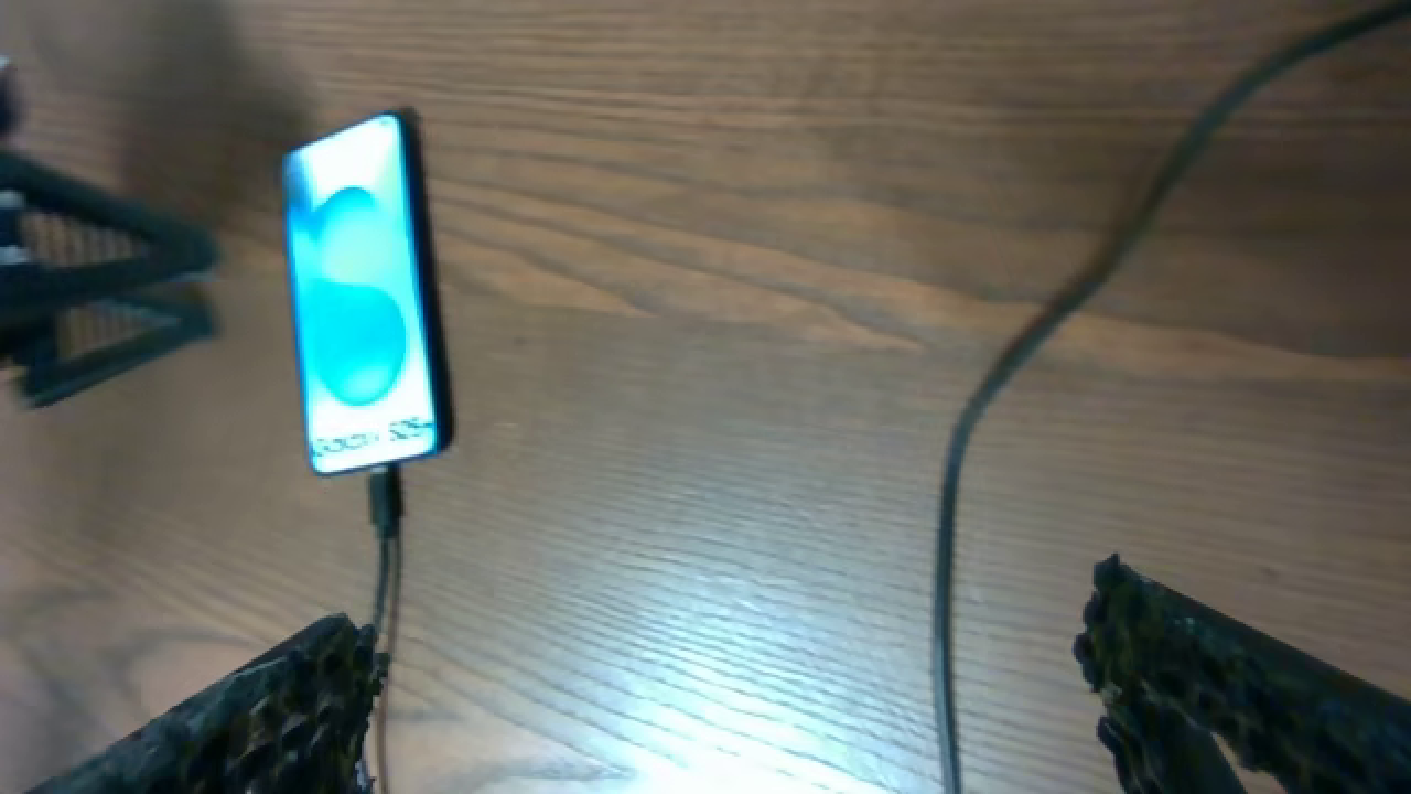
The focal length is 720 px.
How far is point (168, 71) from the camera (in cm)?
37.4
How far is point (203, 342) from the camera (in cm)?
35.7
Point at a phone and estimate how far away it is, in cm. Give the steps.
Location: (356, 190)
Opposite edges: (346, 129), (381, 465)
Size in pixels = sqrt((381 - 346)**2 + (465 - 129)**2) = 338 px
True size ~ 15.3 cm
Depth = focal length * true size / size in pixels = 720 * 15.3 / 338 = 32.6 cm
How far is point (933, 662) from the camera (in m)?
0.243
